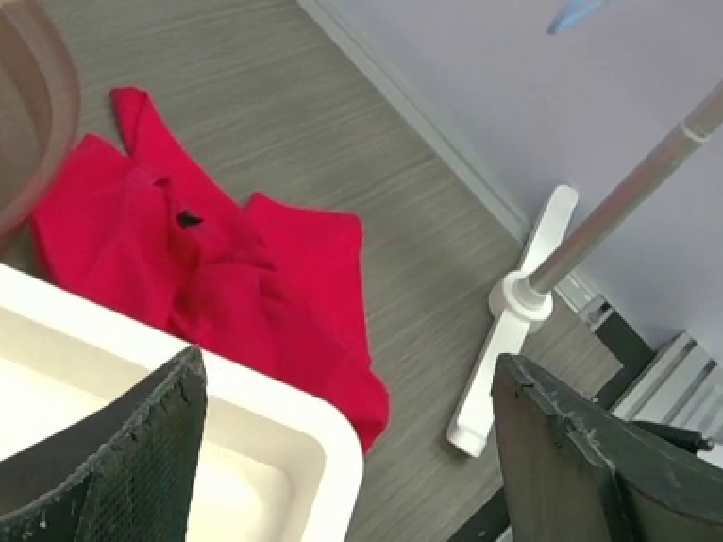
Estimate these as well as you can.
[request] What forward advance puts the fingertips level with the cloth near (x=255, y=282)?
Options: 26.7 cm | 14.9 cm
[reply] 26.7 cm
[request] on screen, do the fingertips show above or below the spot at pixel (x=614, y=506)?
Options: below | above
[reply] above
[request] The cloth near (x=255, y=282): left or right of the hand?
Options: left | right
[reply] left
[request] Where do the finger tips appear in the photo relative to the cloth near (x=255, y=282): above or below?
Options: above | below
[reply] below
